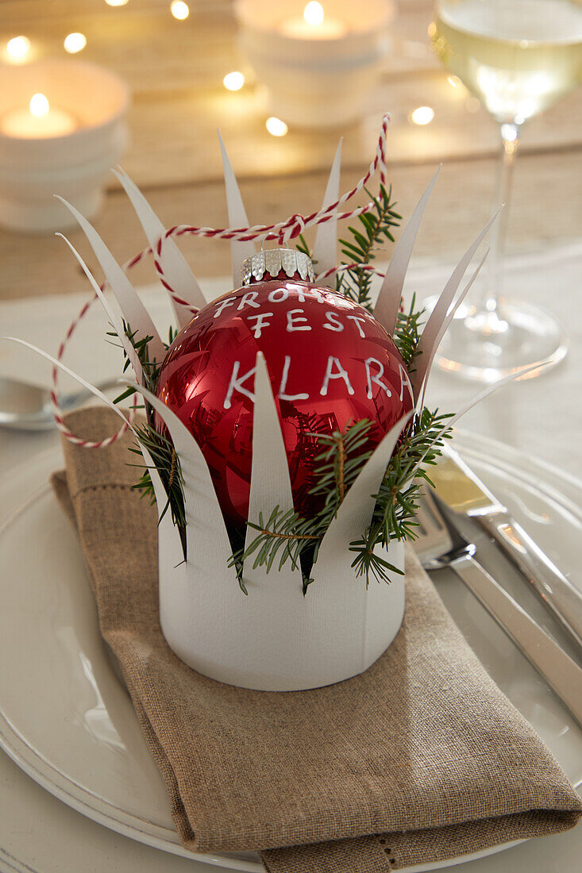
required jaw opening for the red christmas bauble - 72 mm.
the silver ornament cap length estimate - 22 mm.
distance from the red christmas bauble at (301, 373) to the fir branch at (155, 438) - 53 mm.
